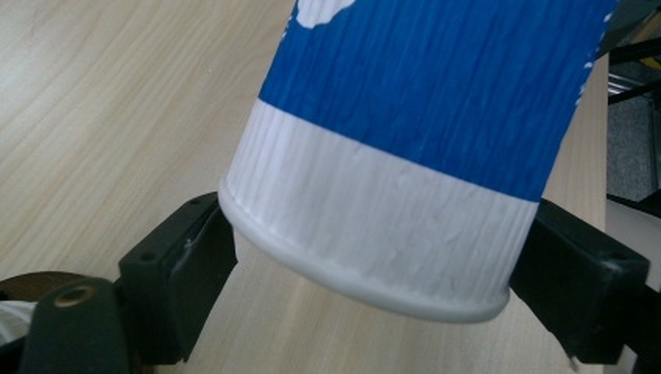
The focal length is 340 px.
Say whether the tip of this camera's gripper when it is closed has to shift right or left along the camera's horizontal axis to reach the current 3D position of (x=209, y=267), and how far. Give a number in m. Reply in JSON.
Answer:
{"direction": "left", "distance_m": 0.038}

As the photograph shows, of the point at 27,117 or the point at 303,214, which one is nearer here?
the point at 303,214

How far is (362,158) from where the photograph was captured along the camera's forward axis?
62 mm

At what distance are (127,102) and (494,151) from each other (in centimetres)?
23.1

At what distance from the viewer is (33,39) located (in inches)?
9.10

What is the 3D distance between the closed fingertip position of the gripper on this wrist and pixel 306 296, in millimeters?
89

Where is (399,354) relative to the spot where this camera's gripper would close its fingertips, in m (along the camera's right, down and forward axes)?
(0.026, 0.080, 0.062)

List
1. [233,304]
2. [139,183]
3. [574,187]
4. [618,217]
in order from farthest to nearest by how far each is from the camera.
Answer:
[618,217], [574,187], [139,183], [233,304]

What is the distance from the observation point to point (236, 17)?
0.26m

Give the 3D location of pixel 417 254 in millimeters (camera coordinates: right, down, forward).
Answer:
(17, 13, 65)

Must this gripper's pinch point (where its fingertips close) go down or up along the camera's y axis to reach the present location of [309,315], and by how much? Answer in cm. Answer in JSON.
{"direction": "down", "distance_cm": 6.0}

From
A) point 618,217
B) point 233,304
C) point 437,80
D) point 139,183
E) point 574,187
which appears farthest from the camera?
point 618,217

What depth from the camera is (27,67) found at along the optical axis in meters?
0.22

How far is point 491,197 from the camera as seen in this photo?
6.5 cm

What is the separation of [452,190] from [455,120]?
0.042 ft

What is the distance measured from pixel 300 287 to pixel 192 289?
4.62 inches

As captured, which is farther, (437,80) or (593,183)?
(593,183)

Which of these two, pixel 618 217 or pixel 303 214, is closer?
pixel 303 214

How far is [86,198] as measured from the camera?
0.19 m

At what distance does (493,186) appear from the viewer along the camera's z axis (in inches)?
2.54

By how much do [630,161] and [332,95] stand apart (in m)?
1.38

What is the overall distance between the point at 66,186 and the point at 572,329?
24.0 cm

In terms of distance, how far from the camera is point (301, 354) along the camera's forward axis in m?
0.17

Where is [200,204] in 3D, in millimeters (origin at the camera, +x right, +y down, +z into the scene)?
(-33, 4, 86)

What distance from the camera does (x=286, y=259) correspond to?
0.07 meters

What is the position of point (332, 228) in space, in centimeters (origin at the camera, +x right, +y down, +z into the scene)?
(0.0, 0.8, 6.5)

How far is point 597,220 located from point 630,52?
3.464 feet
